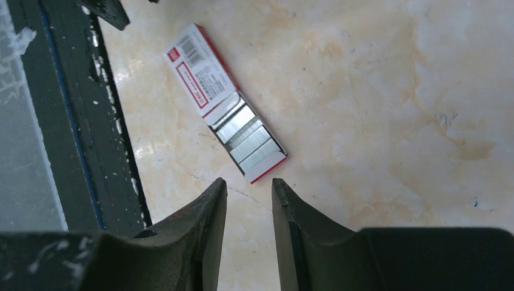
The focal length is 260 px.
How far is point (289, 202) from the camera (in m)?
0.104
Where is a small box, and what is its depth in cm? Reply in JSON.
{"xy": [257, 154], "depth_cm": 20.8}
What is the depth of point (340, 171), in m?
0.196
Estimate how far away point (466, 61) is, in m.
0.161
